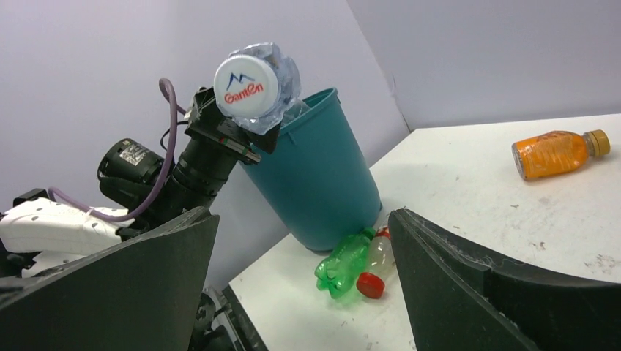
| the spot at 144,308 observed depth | 0.085 m |
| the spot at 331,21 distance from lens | 0.870 m |
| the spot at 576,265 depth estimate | 0.360 m |
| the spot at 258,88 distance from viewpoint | 0.165 m |
